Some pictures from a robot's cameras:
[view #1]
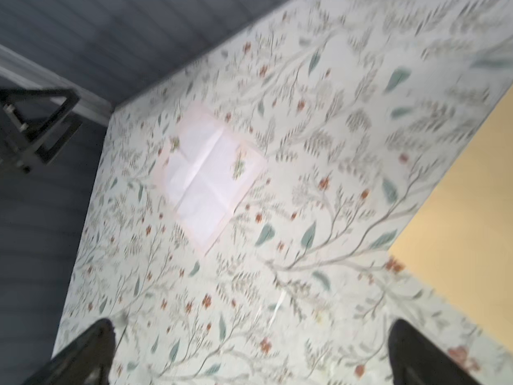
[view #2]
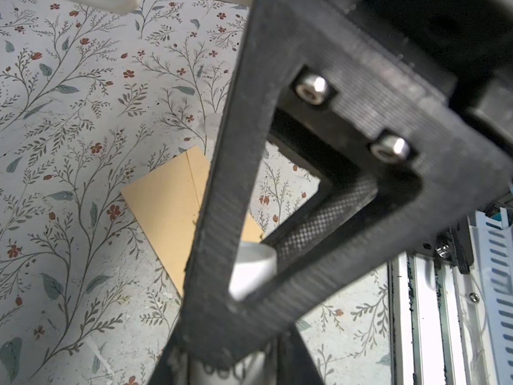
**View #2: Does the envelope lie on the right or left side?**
left

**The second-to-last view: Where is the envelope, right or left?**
right

